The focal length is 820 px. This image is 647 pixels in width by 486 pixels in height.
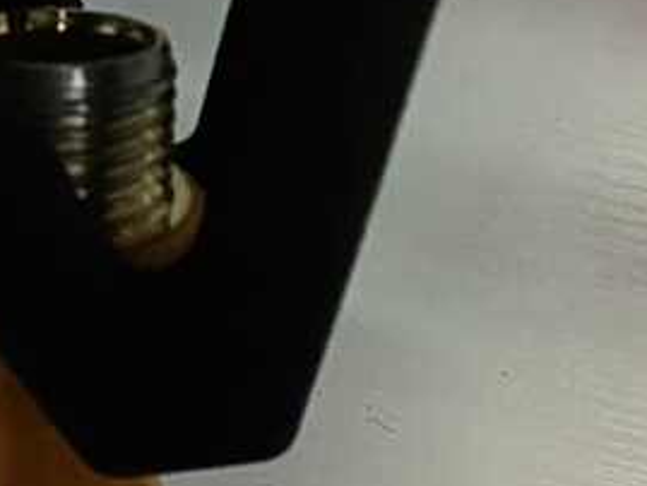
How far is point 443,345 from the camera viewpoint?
0.27m

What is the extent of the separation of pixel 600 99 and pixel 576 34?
0.074ft

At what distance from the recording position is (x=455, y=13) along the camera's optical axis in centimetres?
25.9

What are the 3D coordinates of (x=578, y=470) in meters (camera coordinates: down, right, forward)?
(0.077, 0.084, 0.257)

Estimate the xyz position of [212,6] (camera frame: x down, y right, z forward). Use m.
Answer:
(-0.083, -0.039, 0.277)

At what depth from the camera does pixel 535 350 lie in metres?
0.26

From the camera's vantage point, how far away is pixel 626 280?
0.25 metres

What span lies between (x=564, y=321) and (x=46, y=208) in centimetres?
22.5

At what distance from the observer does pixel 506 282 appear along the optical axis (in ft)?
0.85

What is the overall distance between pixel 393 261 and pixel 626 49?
103 mm

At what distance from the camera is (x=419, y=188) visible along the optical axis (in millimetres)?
265

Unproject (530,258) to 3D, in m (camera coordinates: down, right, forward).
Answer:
(0.006, 0.066, 0.258)

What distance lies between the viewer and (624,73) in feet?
0.81

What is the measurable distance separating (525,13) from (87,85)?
0.740 feet

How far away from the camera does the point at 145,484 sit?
75 millimetres

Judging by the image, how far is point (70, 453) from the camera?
0.07 meters
